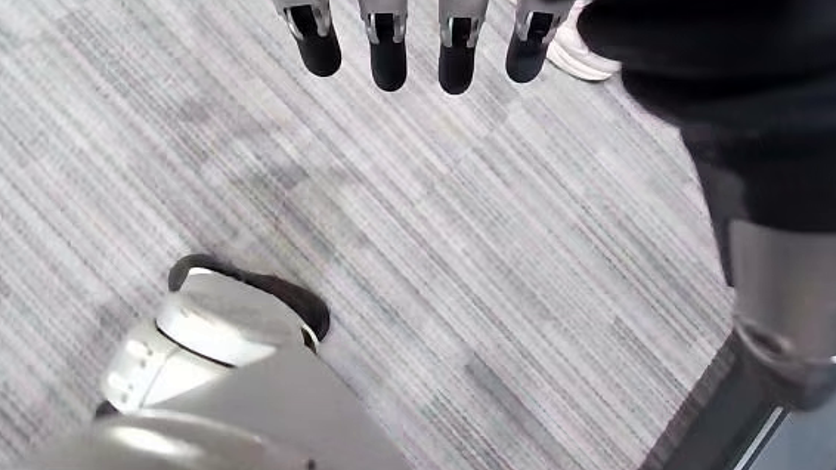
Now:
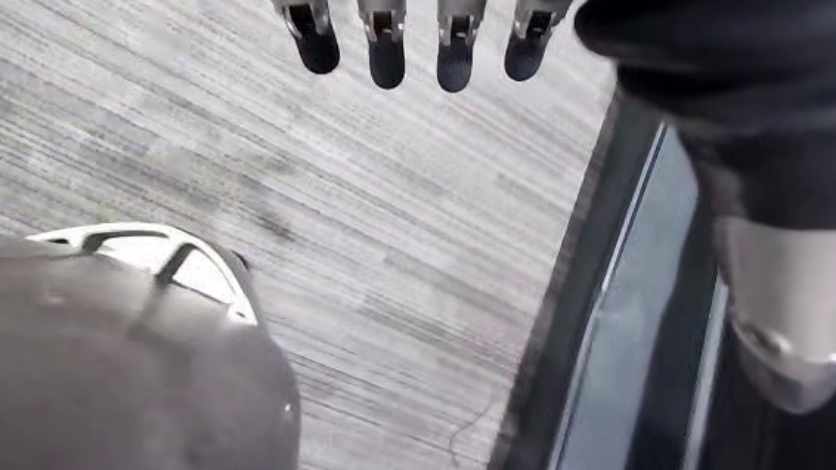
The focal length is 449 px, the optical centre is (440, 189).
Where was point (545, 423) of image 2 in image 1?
out of view
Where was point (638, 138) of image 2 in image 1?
hidden
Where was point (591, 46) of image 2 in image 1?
on the gripper
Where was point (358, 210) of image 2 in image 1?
[456, 304]
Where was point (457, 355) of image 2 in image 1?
out of view
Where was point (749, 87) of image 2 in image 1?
on the gripper
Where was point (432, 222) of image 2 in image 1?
[527, 344]
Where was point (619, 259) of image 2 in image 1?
out of view
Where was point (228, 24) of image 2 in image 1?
[400, 95]
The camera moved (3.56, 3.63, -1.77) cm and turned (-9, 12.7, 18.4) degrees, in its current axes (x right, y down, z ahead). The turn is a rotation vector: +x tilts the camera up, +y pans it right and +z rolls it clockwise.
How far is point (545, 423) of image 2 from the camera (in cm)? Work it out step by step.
Same point in image 1: out of view, so can't triangulate
Depth ~ 57.2 cm
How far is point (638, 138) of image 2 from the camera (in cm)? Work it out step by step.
Same point in image 1: hidden, so can't triangulate
Depth ~ 67.5 cm
